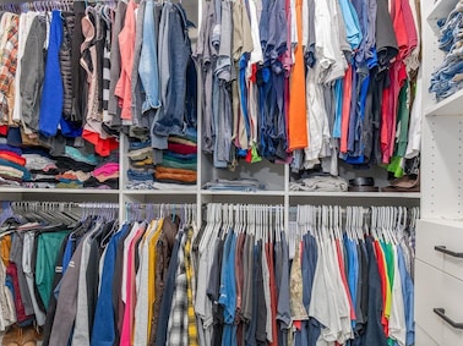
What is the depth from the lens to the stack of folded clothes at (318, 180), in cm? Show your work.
Edge pixels: (289, 183), (347, 182)
Real size across the view: about 30.0 cm
Size in the image = sqrt((347 - 289)^2 + (183 - 182)^2) = 58 px
Focal length: about 350 px
Distance = focal length * real size / size in the image = 350 * 30.0 / 58 = 181.0 cm
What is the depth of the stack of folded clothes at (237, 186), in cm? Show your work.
Edge pixels: (204, 185), (264, 185)
Real size across the view: about 32.7 cm
Size in the image = 264 - 204 = 60 px
Distance = focal length * real size / size in the image = 350 * 32.7 / 60 = 190.8 cm
